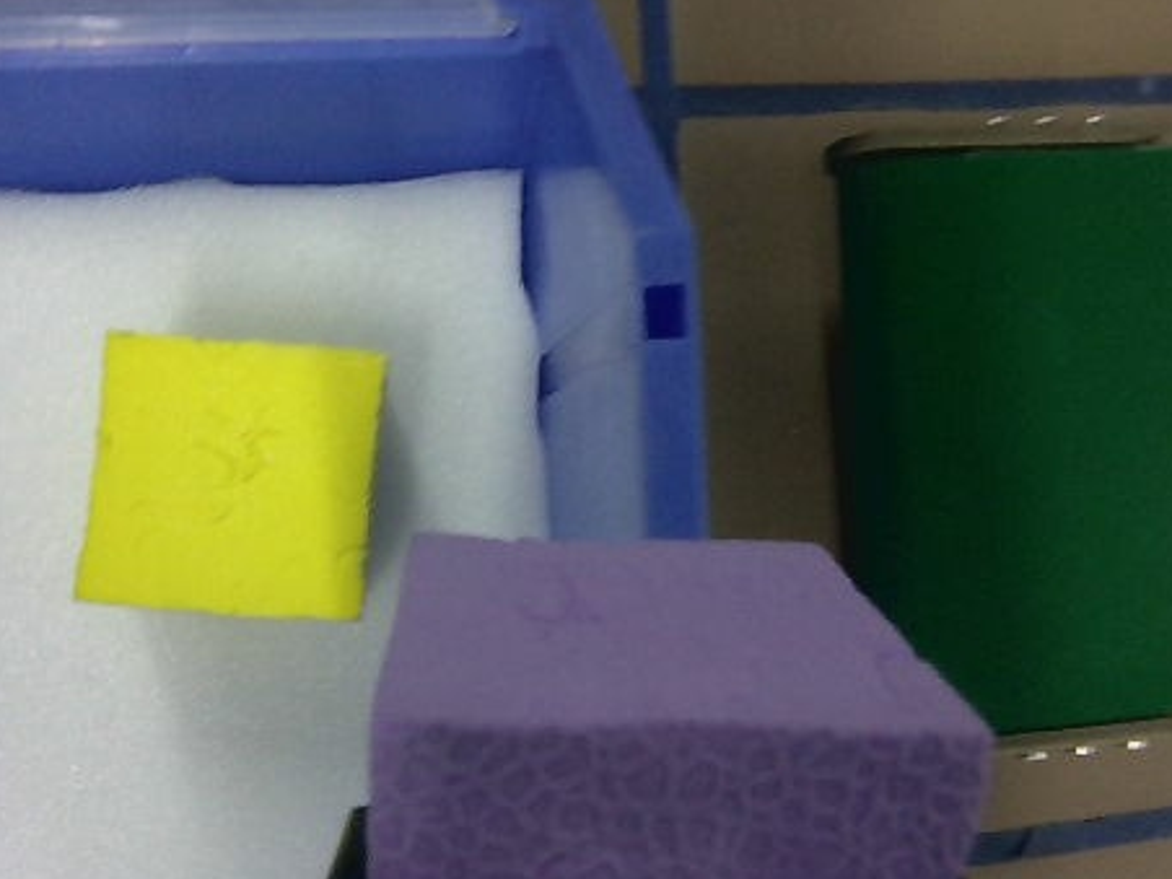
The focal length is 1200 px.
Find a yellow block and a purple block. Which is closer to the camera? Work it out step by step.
Yellow block: at (232, 483), depth ≈ 26.6 cm
Purple block: at (675, 802), depth ≈ 12.6 cm
Compare the depths: 12.6 < 26.6
Closer: purple block
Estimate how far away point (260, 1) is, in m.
0.311
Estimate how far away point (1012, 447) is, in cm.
30.6
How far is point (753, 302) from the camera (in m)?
0.370
